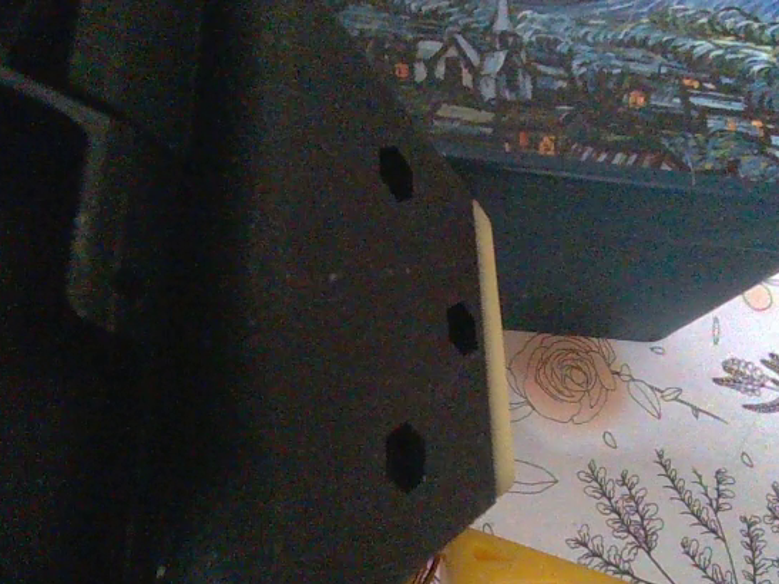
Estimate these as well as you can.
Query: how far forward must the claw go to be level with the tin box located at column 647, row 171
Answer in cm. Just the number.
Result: 1.9
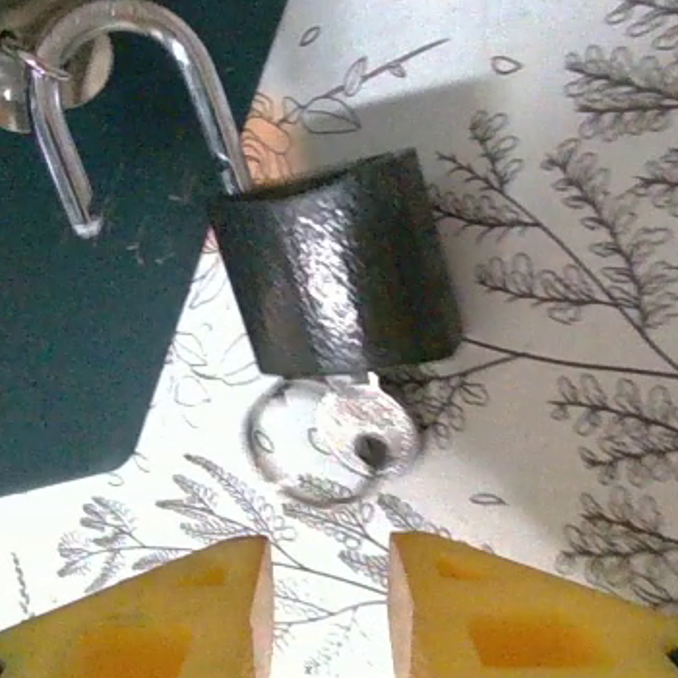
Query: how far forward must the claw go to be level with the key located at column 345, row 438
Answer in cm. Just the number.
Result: 2.9
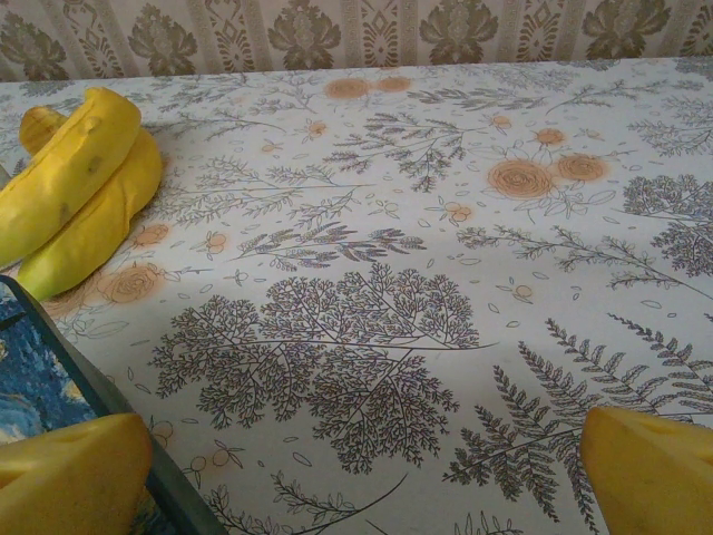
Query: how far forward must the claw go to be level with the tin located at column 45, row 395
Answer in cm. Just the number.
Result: 2.0
